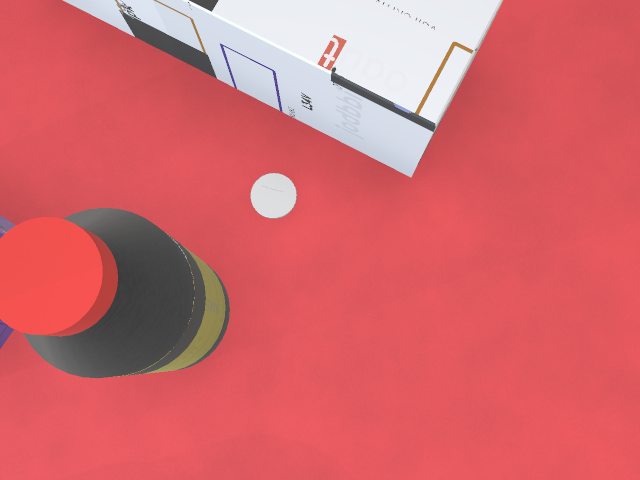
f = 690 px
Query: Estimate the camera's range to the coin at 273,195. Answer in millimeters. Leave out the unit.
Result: 325
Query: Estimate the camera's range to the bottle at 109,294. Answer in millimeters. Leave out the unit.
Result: 181
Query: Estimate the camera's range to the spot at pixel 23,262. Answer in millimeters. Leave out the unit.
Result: 174
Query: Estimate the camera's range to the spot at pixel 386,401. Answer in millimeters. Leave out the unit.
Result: 311
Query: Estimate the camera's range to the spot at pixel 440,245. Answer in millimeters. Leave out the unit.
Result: 322
